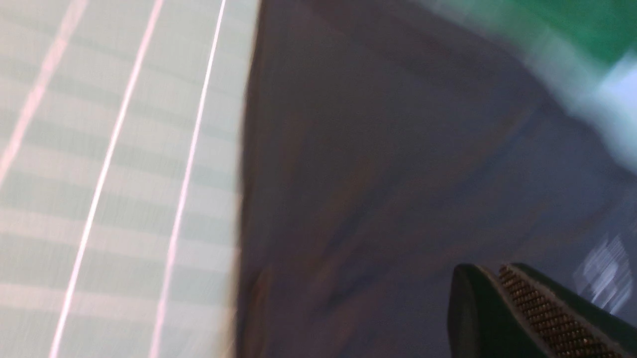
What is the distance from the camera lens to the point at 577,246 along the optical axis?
0.552 meters

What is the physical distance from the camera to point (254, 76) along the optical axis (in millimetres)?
393

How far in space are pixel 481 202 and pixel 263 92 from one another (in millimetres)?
267

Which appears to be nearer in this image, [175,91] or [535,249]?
[175,91]

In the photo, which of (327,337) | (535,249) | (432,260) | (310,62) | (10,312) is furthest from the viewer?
(535,249)

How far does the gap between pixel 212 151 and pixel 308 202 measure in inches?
3.35

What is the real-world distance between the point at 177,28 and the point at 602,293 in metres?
0.550

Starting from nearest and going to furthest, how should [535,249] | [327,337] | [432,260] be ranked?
[327,337]
[432,260]
[535,249]

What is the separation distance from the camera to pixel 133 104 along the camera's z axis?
31.6cm

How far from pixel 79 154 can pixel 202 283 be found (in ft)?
0.362

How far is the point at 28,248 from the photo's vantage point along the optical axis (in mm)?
243

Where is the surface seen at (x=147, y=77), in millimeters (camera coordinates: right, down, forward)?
(-127, -79, 332)

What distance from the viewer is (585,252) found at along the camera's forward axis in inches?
21.89

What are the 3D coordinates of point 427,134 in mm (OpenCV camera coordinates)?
(118, -56, 497)

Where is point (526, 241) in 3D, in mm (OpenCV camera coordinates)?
(230, 63, 503)

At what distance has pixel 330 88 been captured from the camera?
0.441 meters

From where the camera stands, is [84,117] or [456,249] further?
[456,249]

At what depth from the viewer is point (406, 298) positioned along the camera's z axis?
1.213 feet

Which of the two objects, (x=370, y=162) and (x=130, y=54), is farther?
(x=370, y=162)

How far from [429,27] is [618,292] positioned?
412 millimetres

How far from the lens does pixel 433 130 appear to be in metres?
0.507

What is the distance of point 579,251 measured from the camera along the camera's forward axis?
1.806 feet

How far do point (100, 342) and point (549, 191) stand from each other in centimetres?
54.1
